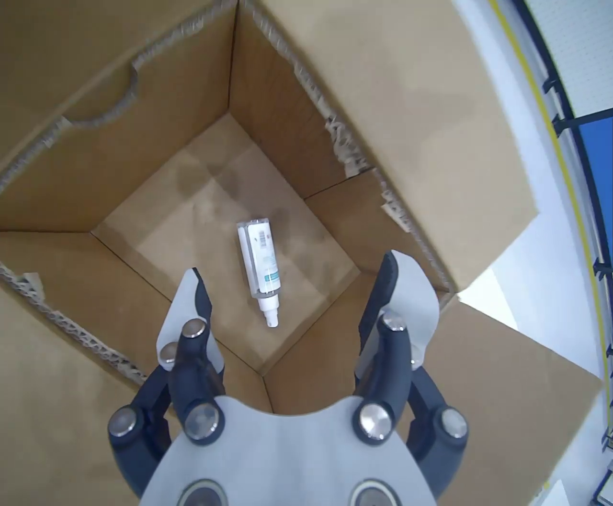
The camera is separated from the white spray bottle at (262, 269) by 280 millimeters.
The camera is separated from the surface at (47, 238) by 179 millimeters.
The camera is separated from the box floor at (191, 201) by 283 millimeters.
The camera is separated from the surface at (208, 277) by 299 millimeters.
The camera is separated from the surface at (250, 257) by 279 millimeters.
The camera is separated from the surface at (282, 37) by 151 millimeters.
